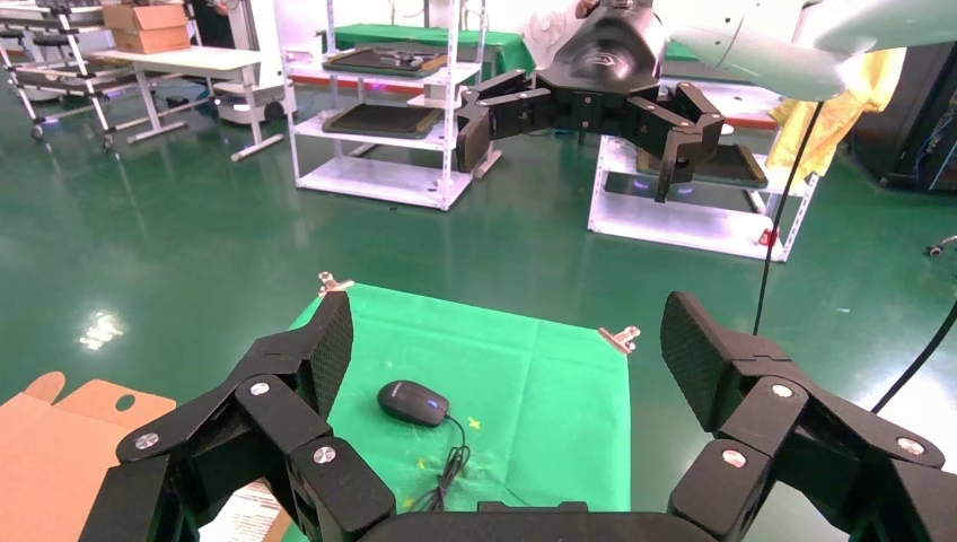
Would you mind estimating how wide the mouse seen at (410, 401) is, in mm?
52 millimeters.
